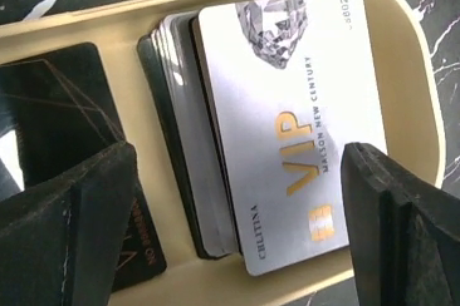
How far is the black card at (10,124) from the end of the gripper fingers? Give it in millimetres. 74
